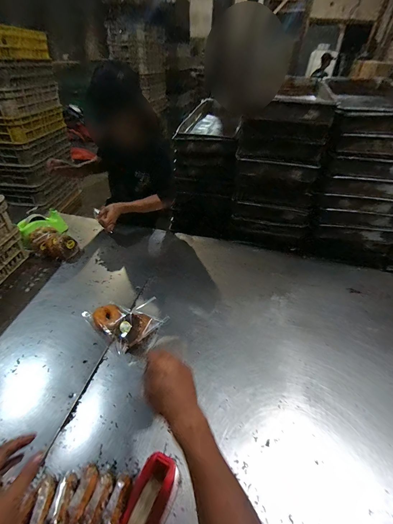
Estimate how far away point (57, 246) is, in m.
1.05
